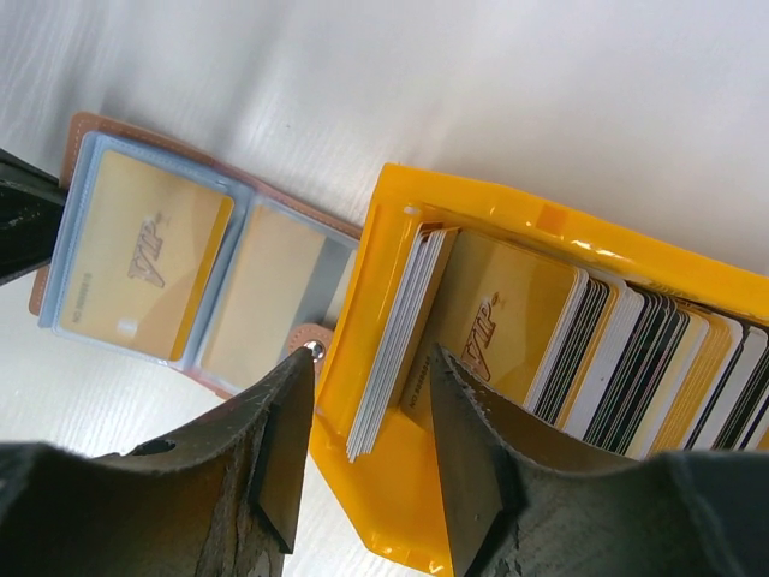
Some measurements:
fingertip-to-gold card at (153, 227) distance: 12 centimeters.
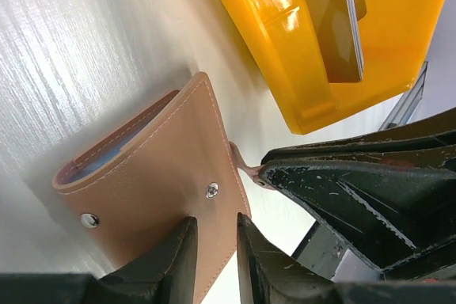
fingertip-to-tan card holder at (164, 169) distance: 4 centimeters.
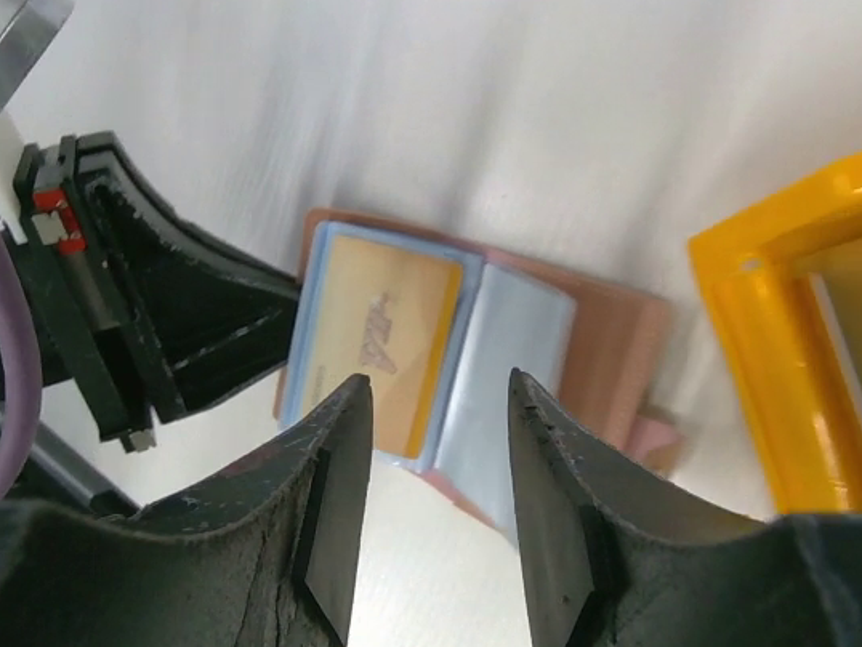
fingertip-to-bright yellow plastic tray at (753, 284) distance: 9 centimeters.
